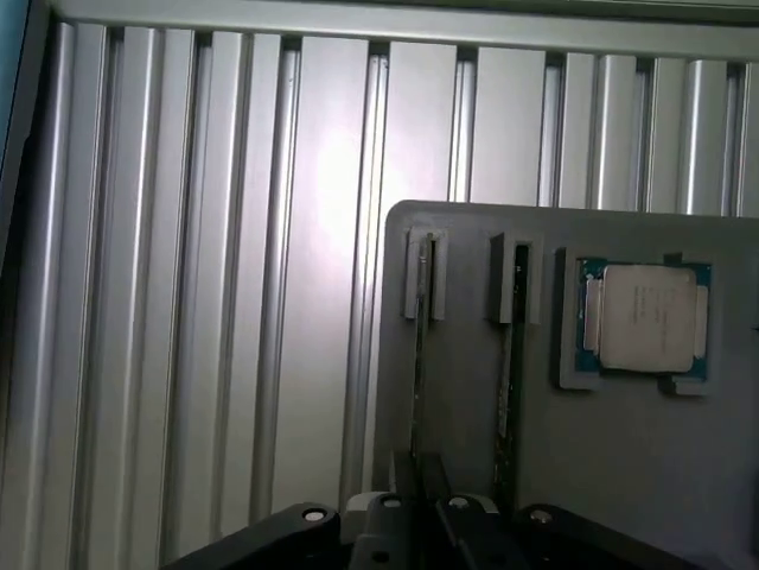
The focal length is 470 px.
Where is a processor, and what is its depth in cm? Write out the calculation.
Position in the image: (646, 318)
Opposite edges: (578, 314), (707, 321)
Size in pixels = √((707 - 578)² + (321 - 314)²) = 129 px
Actual size ≈ 5.2 cm
Depth = focal length · actual size / size in pixels = 470 · 5.2 / 129 = 18.9 cm
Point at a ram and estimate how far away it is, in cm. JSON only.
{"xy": [418, 358], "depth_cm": 19.3}
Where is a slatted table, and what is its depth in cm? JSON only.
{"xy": [238, 298], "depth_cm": 20.9}
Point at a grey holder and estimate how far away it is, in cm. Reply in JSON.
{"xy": [617, 476], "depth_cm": 19.6}
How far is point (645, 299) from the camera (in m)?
0.18
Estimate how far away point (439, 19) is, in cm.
21.0
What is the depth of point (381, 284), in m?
0.20
